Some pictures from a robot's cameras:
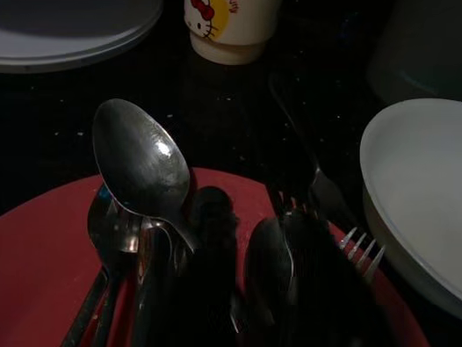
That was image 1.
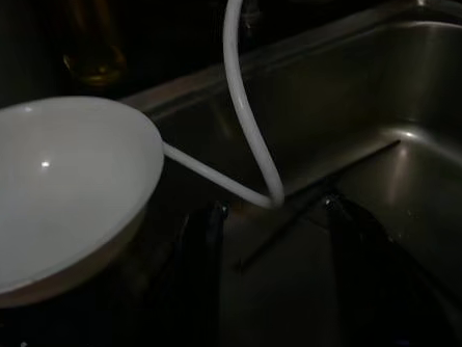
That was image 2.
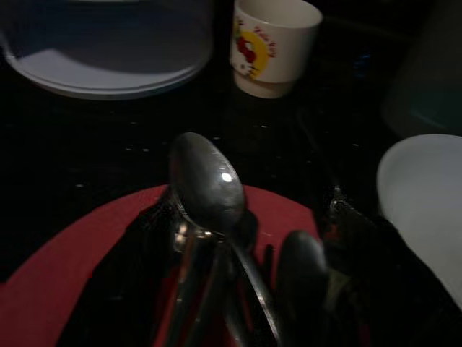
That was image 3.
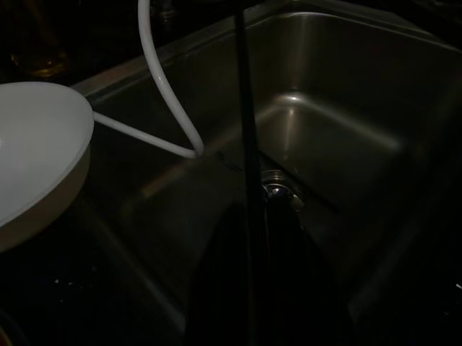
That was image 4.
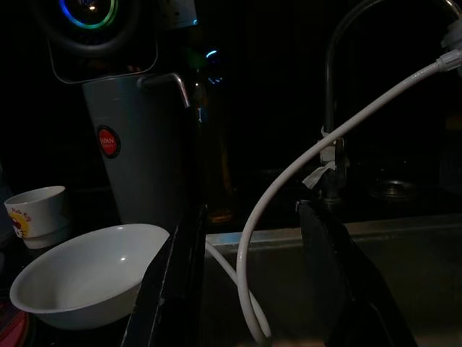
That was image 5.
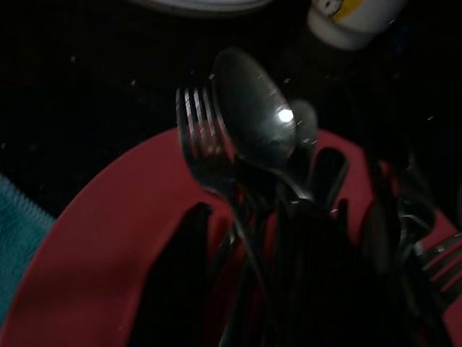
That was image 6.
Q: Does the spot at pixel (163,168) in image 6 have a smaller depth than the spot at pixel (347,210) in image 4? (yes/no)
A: Yes.
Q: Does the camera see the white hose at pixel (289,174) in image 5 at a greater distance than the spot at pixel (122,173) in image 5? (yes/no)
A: No.
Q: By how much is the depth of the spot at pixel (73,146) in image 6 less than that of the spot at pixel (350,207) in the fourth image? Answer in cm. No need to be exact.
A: 27 cm.
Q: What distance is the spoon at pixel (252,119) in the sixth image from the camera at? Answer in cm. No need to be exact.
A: About 14 cm.
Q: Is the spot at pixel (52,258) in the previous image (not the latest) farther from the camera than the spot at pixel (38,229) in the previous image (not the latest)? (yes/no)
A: No.
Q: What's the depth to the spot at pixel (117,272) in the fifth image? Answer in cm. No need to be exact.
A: About 38 cm.
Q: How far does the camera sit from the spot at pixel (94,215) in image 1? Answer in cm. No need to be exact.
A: About 17 cm.
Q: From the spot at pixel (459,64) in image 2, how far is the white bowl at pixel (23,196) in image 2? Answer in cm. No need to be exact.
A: About 48 cm.
